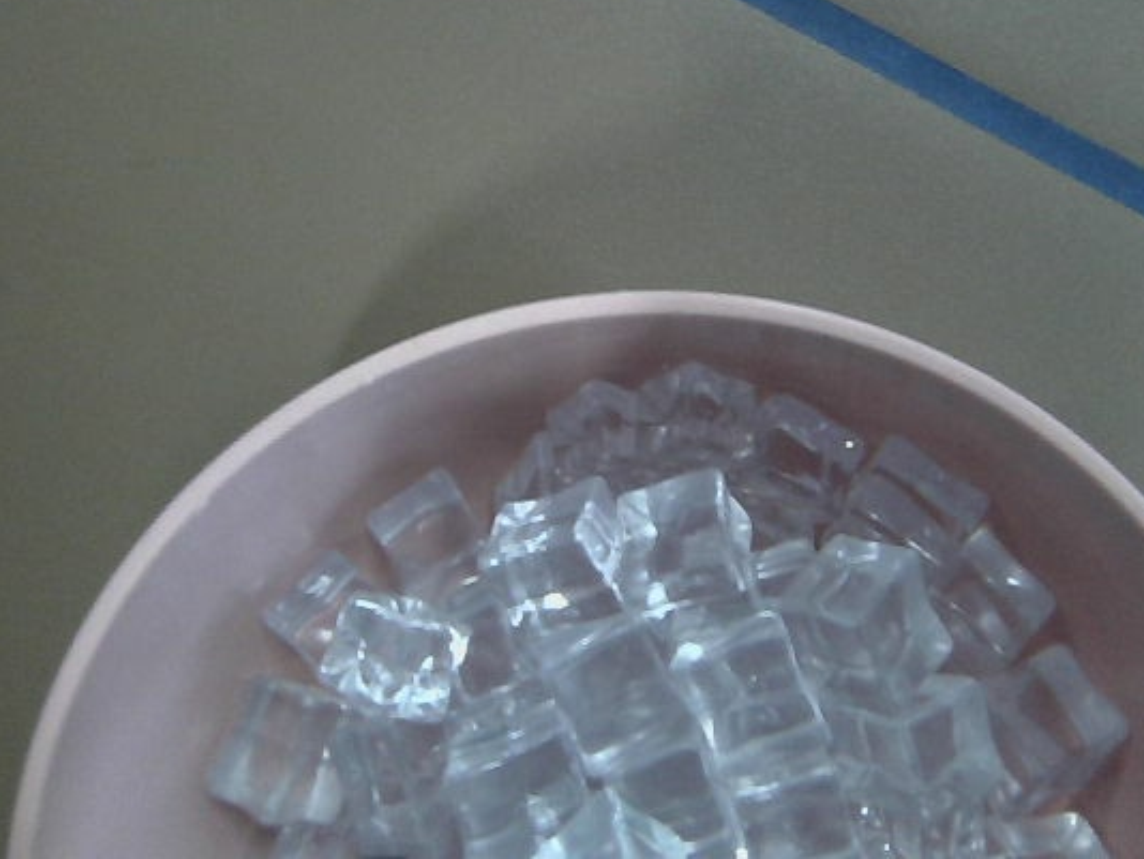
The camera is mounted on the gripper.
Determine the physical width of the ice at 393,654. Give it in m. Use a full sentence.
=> A grasp on the ice at 393,654 requires a jaw opening of about 0.024 m.
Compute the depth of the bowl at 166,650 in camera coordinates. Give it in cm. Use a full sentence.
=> In this image, the depth of the bowl at 166,650 is roughly 17.2 cm.
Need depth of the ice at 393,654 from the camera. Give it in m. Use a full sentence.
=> The z-distance from the camera to the ice at 393,654 is 0.187 m.
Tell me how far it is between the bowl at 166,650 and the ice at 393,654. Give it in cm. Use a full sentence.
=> Measured in 3D, the distance from the bowl at 166,650 to the ice at 393,654 is 4.0 cm.
